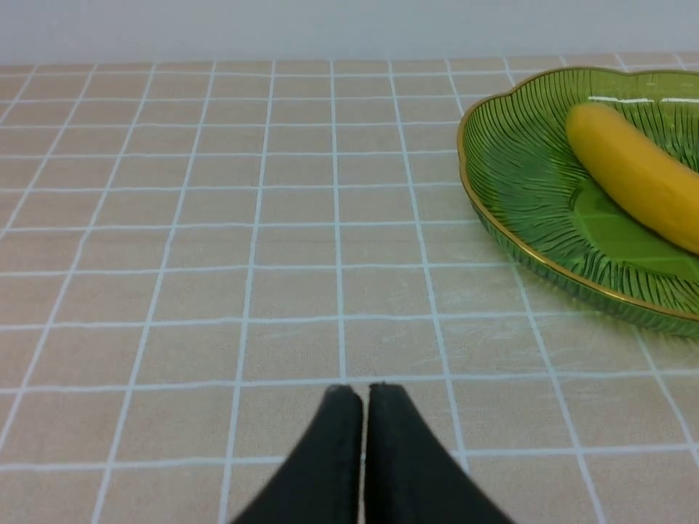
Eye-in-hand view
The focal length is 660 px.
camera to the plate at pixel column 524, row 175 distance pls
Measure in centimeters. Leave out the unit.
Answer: 41.7
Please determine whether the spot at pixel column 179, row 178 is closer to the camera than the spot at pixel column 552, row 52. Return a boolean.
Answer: true
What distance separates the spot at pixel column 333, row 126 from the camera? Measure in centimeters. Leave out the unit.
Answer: 47.0
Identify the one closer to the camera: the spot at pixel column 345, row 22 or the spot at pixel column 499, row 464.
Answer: spot at pixel column 499, row 464
